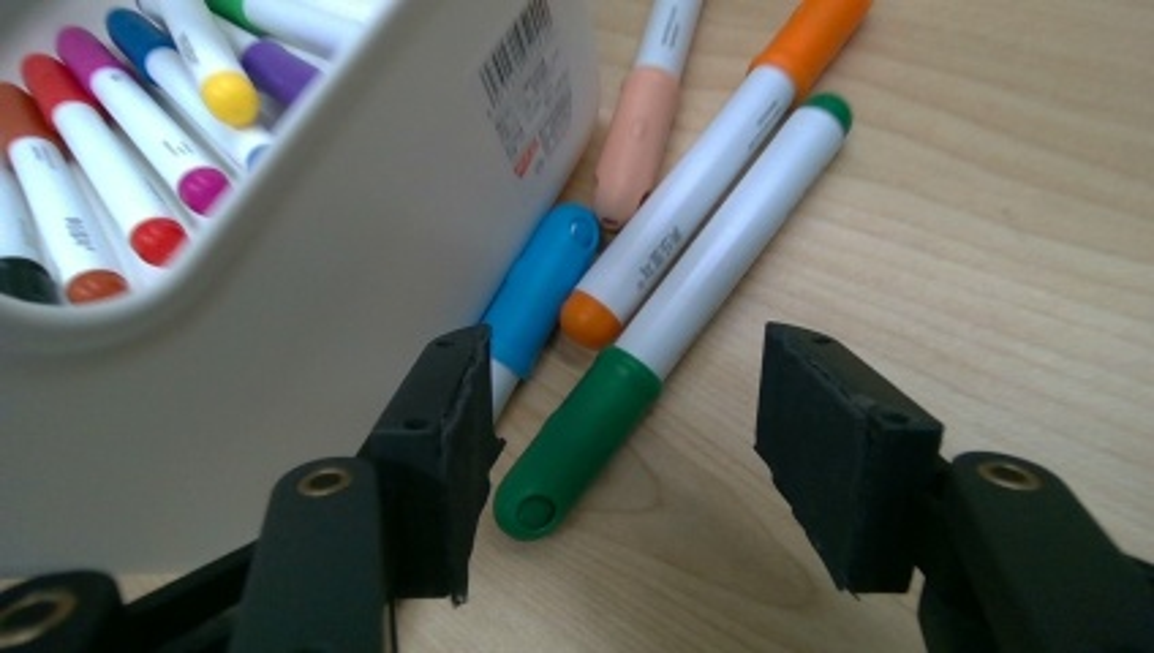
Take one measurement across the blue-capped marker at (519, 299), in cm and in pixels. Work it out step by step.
True size ≈ 1.6 cm
Edge pixels: (498, 288), (555, 320)
Size in the image = √((555 − 498)² + (320 − 288)²) = 65 px
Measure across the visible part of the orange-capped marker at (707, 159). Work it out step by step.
True size ≈ 1.3 cm
Edge pixels: (692, 147), (732, 179)
Size in the image = √((732 − 692)² + (179 − 147)²) = 51 px
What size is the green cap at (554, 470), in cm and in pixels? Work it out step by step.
True size ≈ 4.7 cm
Edge pixels: (506, 532), (638, 363)
Size in the image = √((638 − 506)² + (532 − 363)²) = 214 px
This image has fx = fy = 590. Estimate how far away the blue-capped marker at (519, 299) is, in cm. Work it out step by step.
Depth = focal length × true size / size in the image = 590 × 1.6 / 65 = 14.5 cm
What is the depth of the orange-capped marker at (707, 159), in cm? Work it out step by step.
Depth = focal length × true size / size in the image = 590 × 1.3 / 51 = 15.0 cm
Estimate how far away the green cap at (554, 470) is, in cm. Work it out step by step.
Depth = focal length × true size / size in the image = 590 × 4.7 / 214 = 13.0 cm
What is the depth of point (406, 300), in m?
0.118
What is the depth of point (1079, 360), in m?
0.128
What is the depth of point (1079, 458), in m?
0.121
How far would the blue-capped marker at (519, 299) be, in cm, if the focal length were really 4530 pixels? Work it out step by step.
Depth = focal length × true size / size in the image = 4530 × 1.6 / 65 = 111.5 cm
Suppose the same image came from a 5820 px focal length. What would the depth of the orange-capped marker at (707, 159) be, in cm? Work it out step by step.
Depth = focal length × true size / size in the image = 5820 × 1.3 / 51 = 148.4 cm
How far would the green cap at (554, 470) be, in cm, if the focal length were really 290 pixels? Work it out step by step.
Depth = focal length × true size / size in the image = 290 × 4.7 / 214 = 6.4 cm
